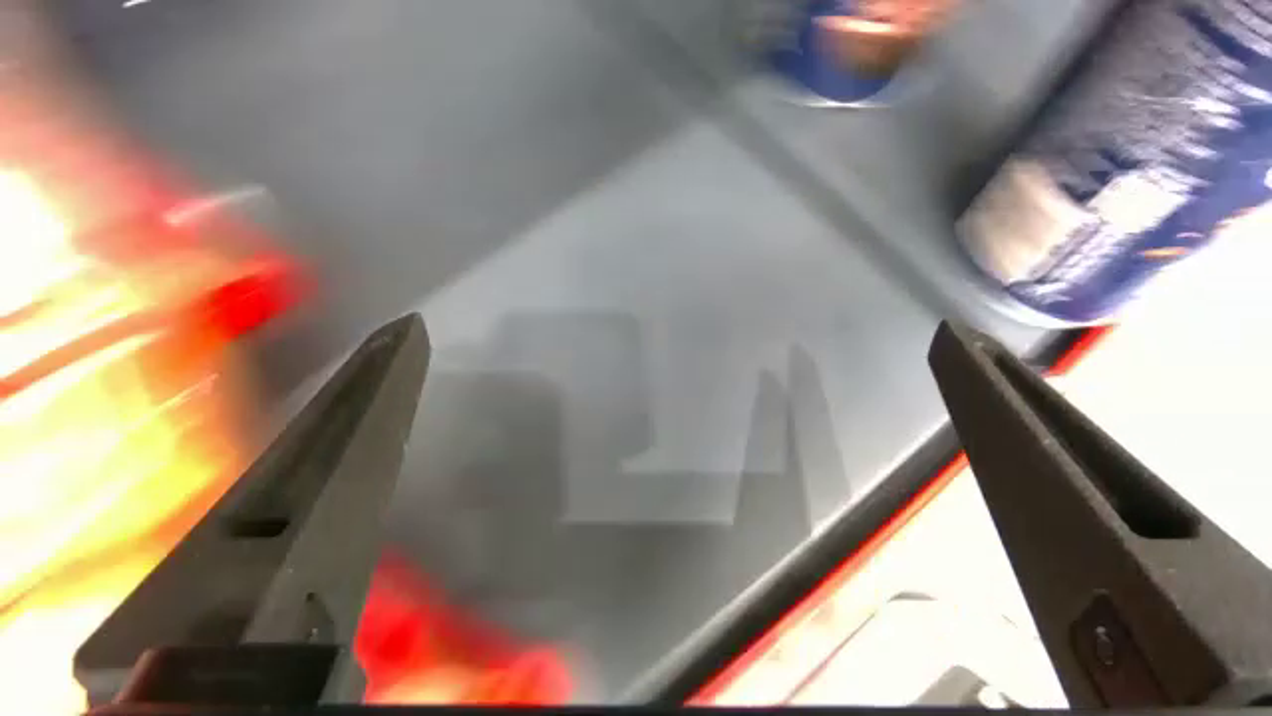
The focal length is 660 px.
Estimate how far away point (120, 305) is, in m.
0.123
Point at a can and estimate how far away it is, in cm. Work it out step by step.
Position in the image: (1133, 172)
Opposite edges: (1062, 91), (1229, 220)
Apparent size = sqrt((1229 - 1062)^2 + (220 - 91)^2) = 211 px
Actual size ≈ 4.7 cm
Depth = focal length * actual size / apparent size = 660 * 4.7 / 211 = 14.7 cm
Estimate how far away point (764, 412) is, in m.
0.204
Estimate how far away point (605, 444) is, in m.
0.201
